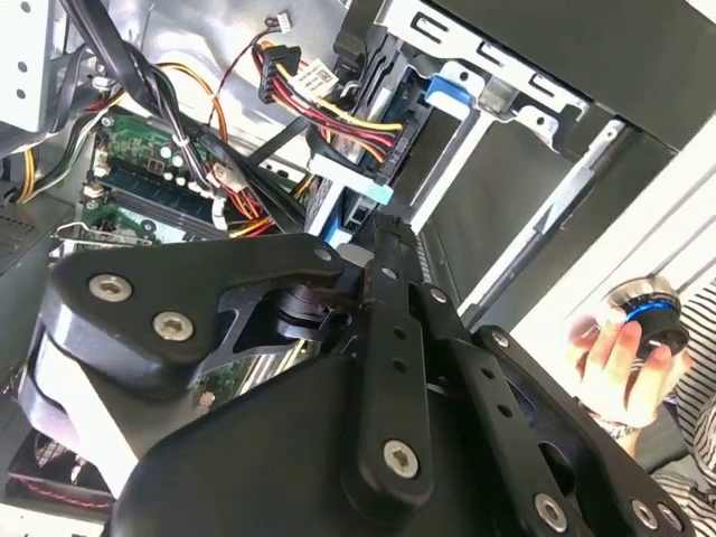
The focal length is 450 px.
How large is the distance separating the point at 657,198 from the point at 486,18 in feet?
1.035

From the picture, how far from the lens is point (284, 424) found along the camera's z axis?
0.221ft

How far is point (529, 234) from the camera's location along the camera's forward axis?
188 millimetres

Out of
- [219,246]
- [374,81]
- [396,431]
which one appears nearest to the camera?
[396,431]

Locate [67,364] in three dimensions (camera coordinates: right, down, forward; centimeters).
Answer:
(-4.3, 1.5, 6.6)

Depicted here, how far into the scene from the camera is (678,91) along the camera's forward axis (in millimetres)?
150

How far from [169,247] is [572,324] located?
0.448m

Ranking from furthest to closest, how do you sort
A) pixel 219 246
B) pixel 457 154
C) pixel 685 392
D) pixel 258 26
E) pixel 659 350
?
pixel 685 392, pixel 659 350, pixel 258 26, pixel 457 154, pixel 219 246

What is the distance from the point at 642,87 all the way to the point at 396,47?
100 mm

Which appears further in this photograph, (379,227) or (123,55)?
(123,55)

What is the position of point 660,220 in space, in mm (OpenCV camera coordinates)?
(264, -40, 381)

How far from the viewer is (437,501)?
0.218 ft

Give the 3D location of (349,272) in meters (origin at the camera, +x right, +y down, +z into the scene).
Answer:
(-0.002, 0.002, 0.123)

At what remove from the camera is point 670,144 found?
0.524 ft

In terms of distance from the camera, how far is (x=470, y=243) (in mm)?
275

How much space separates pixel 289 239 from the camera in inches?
4.41

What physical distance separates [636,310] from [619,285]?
27mm

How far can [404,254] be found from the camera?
142mm

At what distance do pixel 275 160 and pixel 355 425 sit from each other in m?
0.295

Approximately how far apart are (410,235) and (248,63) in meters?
0.217

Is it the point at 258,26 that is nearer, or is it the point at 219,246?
the point at 219,246

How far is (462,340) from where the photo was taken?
4.24 inches

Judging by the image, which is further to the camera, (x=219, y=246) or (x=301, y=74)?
(x=301, y=74)
